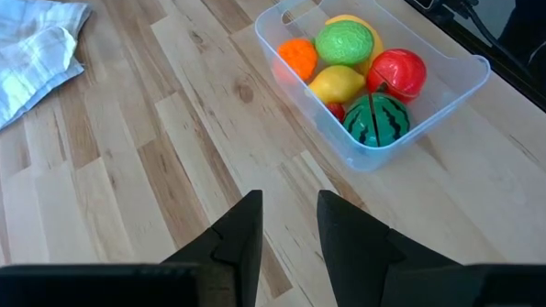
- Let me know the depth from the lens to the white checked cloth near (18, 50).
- approximately 42.9 centimeters
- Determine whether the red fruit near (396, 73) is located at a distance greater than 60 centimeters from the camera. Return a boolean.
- false
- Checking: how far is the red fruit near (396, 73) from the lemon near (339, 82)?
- approximately 5.7 centimeters
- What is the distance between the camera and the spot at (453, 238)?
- approximately 27.7 centimeters
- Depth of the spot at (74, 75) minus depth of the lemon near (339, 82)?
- approximately 11.1 centimeters
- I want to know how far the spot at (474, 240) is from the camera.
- approximately 27.4 centimeters
